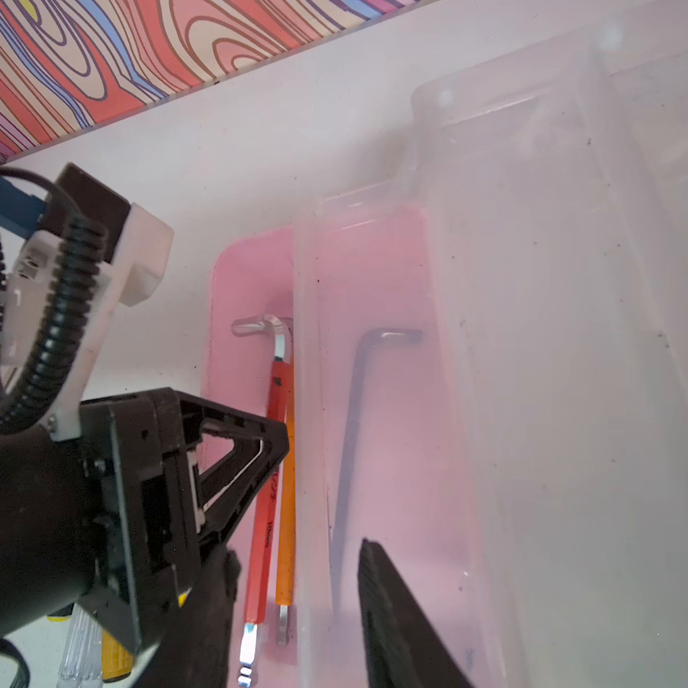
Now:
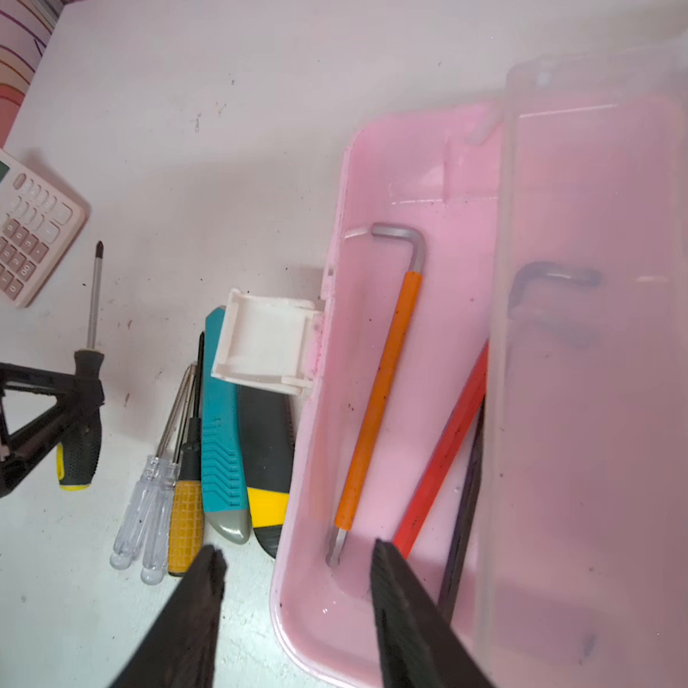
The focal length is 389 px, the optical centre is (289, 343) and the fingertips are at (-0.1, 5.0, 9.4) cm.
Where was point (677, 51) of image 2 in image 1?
[397, 184]
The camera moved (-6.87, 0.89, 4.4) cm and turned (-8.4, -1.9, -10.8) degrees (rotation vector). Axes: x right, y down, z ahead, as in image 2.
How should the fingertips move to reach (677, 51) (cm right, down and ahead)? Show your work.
In image 1: (397, 184)
Lens distortion: small
With the camera's turn undone = (397, 184) rotated by (8.4, 1.9, 10.8) degrees = (455, 138)
Disparity in x = 455 - 677 = -222 px
Pixels from centre = 455 - 289 = 166 px
Depth = (focal length · move right - pixels from centre · move ahead) / disparity = (389 · (-6.87) - 166 · 4.4) / (-222) = (-2672.43 - 730.4) / (-222) = -3402.83 / (-222) = 15.3 cm
Right of the camera ≈ 15.3 cm
Down from the camera ≈ -10.8 cm
From the fingertips = (right, down, depth) - fingertips = (15.3, -10.8, 15.3) - (-0.1, 5.0, 9.4) = (15.4, -15.8, 5.9) cm
Between the fingers? no
